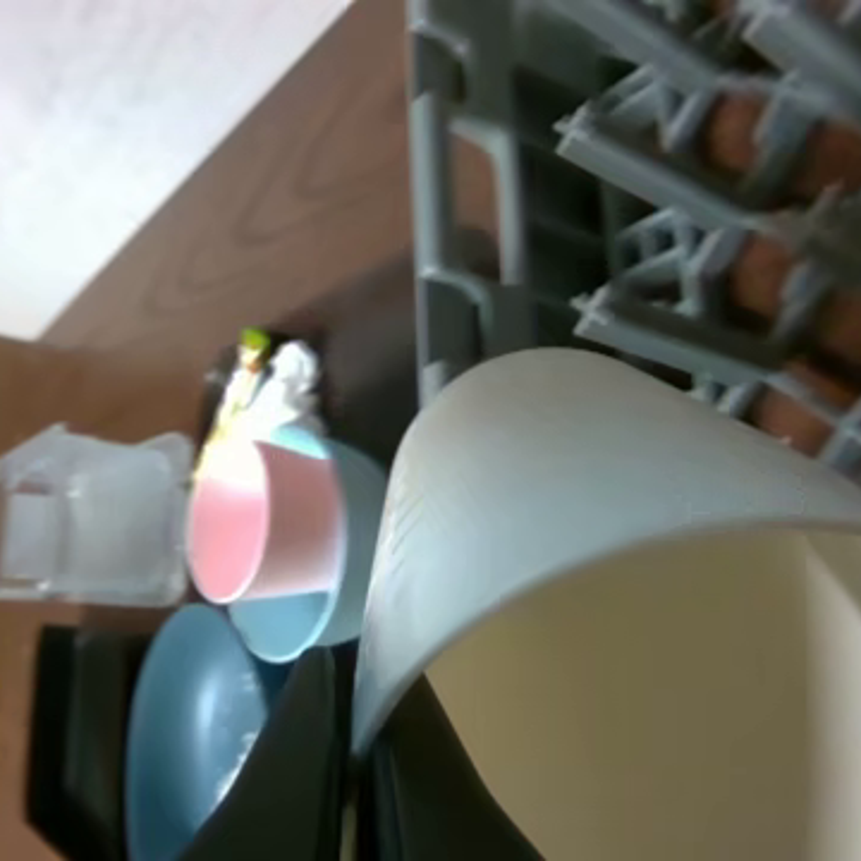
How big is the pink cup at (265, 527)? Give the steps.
Physical size ≈ 6.7 cm
Endpoints: (265, 443), (265, 596)
Size in pixels = 596 - 443 = 153 px
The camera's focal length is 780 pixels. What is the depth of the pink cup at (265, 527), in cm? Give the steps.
Distance from the camera = focal length * physical size / size in pixels = 780 * 6.7 / 153 = 34.2 cm
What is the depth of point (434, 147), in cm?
25.3
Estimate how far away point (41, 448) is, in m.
0.629
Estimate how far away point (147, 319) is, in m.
0.761
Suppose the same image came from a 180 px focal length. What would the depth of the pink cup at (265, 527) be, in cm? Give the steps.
Distance from the camera = focal length * physical size / size in pixels = 180 * 6.7 / 153 = 7.9 cm
